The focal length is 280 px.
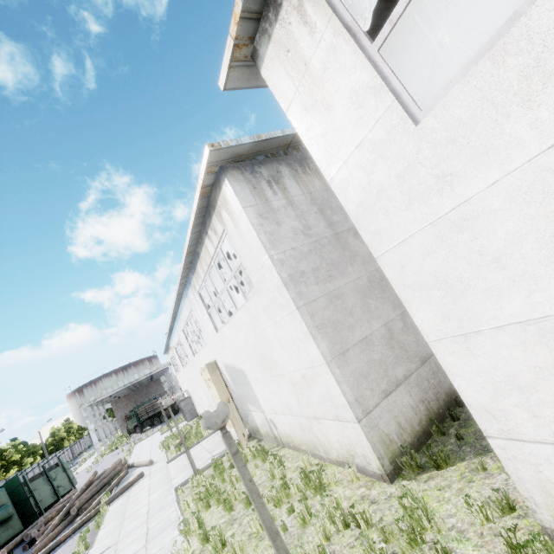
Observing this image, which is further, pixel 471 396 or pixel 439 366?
pixel 439 366

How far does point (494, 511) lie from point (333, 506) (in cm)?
255

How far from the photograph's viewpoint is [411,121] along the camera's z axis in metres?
3.02

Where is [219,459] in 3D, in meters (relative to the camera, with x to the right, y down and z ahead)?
(-2.40, 7.60, 11.55)

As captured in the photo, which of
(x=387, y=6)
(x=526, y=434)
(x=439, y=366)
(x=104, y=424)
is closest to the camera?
(x=526, y=434)

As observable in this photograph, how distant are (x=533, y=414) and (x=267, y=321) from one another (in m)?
5.55

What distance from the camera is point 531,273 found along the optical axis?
103 inches

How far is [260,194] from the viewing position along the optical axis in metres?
7.09

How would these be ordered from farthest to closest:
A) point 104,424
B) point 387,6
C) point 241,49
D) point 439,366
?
1. point 104,424
2. point 439,366
3. point 387,6
4. point 241,49

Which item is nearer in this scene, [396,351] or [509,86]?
[509,86]

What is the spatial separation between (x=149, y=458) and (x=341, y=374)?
21730mm

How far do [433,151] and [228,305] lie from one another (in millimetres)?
20675

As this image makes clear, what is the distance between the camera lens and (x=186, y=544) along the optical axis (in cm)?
647

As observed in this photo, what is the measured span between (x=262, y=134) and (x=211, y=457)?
14028 millimetres

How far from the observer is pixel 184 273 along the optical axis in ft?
41.1

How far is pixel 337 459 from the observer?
7.02 meters

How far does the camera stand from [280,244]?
22.1 feet

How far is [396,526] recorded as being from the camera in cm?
436

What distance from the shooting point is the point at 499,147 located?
2.50 m

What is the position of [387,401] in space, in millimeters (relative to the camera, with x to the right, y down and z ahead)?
(2472, 2782, 6203)

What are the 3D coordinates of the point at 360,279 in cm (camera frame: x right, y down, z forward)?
(220, 6, 729)

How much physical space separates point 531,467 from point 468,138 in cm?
375

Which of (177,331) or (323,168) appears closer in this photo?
(323,168)
